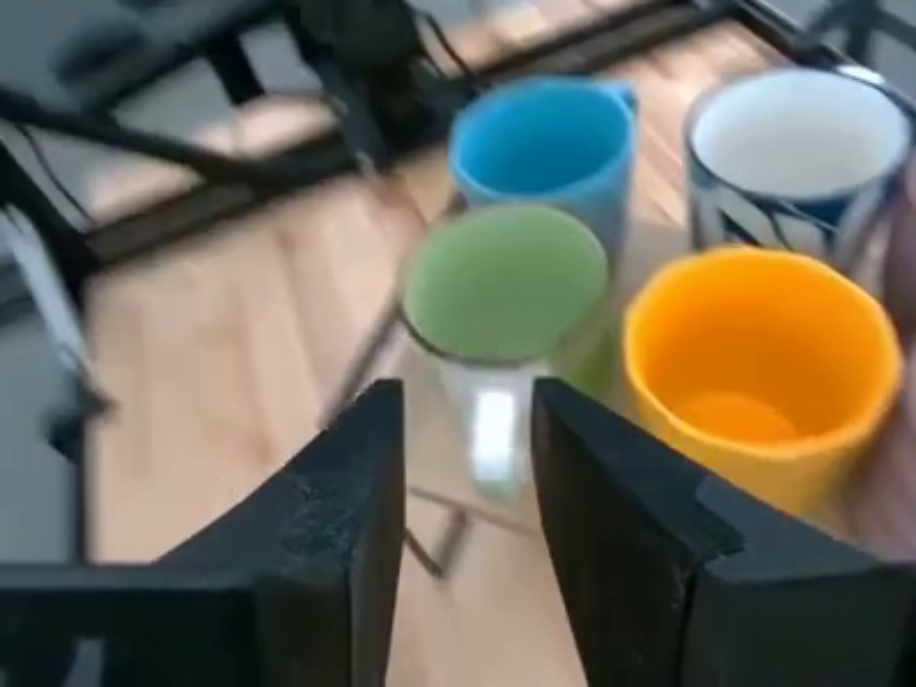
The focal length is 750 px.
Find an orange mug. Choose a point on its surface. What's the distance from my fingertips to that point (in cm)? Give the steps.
Where the fingertips would meet: at (476, 405), depth ≈ 10.9 cm
Orange mug: at (761, 338), depth ≈ 31.0 cm
Ahead = object depth − fingertip depth = 31.0 − 10.9 = 20.1 cm
Right of the fingertips ≈ 13.9 cm
Down from the fingertips ≈ 0.7 cm
Total distance = √(ahead² + right² + down²) = √(20.1² + 13.9² + 0.7²) = 24.4 cm
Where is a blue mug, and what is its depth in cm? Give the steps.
Pixel: (545, 132)
Opposite edges: (450, 149), (630, 171)
Size in the image = √((630 − 450)² + (171 − 149)²) = 181 px
Actual size ≈ 8.9 cm
Depth = focal length × actual size / size in the image = 750 × 8.9 / 181 = 36.9 cm
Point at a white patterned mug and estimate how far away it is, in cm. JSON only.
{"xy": [795, 132], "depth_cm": 31.2}
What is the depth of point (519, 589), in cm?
46.2
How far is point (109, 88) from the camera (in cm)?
92.0
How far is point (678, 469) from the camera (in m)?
0.075
